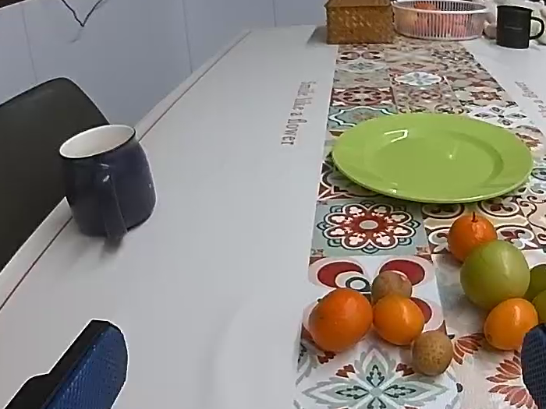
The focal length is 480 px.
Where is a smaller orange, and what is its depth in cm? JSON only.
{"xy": [396, 315], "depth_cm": 29.4}
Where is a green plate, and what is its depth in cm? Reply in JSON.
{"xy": [413, 156], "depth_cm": 53.6}
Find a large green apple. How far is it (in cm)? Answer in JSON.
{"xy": [491, 276], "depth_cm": 30.2}
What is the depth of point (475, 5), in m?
1.191
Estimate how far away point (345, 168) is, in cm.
48.6
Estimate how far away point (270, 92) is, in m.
0.792
